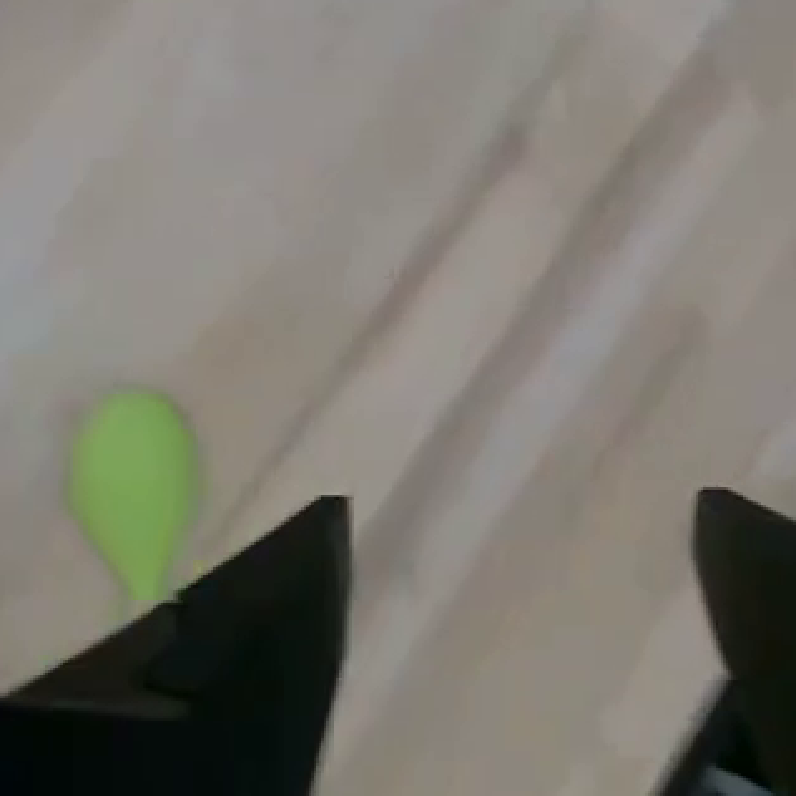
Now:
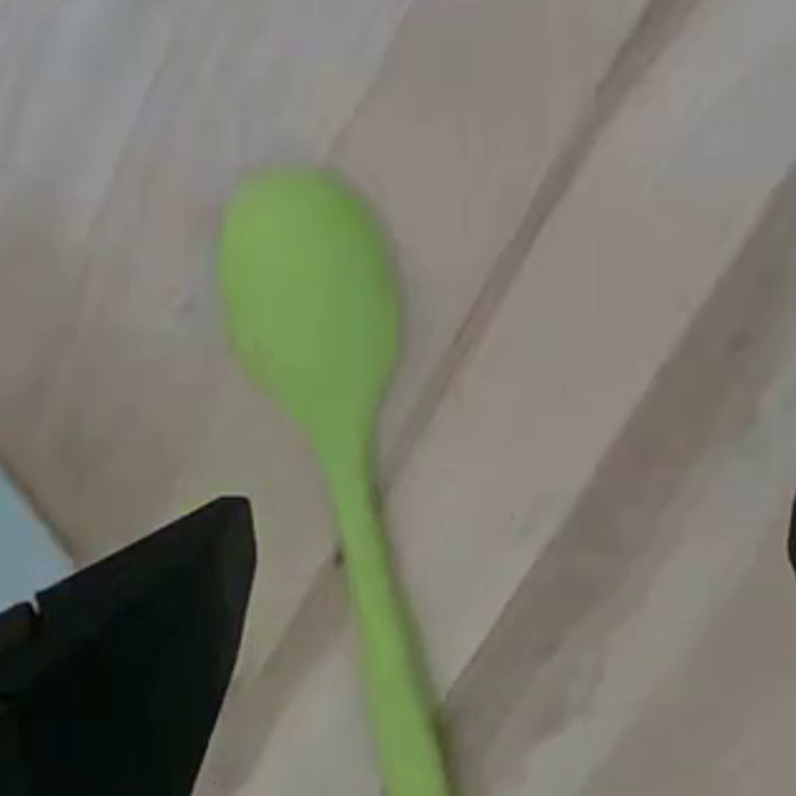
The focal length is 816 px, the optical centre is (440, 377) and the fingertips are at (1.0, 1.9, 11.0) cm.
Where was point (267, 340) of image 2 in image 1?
[100, 505]
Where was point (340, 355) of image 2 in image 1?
[156, 516]
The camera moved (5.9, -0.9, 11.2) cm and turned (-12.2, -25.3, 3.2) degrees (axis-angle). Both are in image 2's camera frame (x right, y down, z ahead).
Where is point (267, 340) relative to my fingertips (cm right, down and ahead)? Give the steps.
In image 1: (100, 505)
Lens distortion: small
With the camera's turn undone = (100, 505) rotated by (12.2, 25.3, -3.2) degrees = (483, 332)
Disparity in x = 483 − 267 = 216 px
Pixels from centre = 483 − 440 = 43 px
Depth = (focal length × move right − pixels from centre × move ahead) / disparity = (816 × 5.9 − 43 × 11.2) / 216 = (4814.4 − 481.6) / 216 = 4332.8 / 216 = 20.1 cm
Right of the camera = (x − centre x) × depth / focal length = (267 − 440) × 20.1 / 816 = -4.3 cm
Down from the camera = (y − centre y) × depth / focal length = (340 − 377) × 20.1 / 816 = -0.9 cm
Offset = (right, down, depth) − fingertips = (-4.3, -0.9, 20.1) − (1.0, 1.9, 11.0) = (-5.3, -2.8, 9.1) cm
Between the fingers? no
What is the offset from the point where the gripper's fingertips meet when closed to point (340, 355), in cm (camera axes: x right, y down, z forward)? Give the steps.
In image 1: (156, 516)
Lens distortion: small
With the camera's turn undone = (156, 516) rotated by (12.2, 25.3, -3.2) degrees = (533, 341)
Disparity in x = 533 − 340 = 193 px
Pixels from centre = 533 − 440 = 93 px
Depth = (focal length × move right − pixels from centre × move ahead) / disparity = (816 × 5.9 − 93 × 11.2) / 193 = (4814.4 − 1041.6) / 193 = 3772.8 / 193 = 19.5 cm
Right of the camera = (x − centre x) × depth / focal length = (340 − 440) × 19.5 / 816 = -2.4 cm
Down from the camera = (y − centre y) × depth / focal length = (355 − 377) × 19.5 / 816 = -0.5 cm
Offset = (right, down, depth) − fingertips = (-2.4, -0.5, 19.5) − (1.0, 1.9, 11.0) = (-3.4, -2.4, 8.5) cm
Between the fingers? no
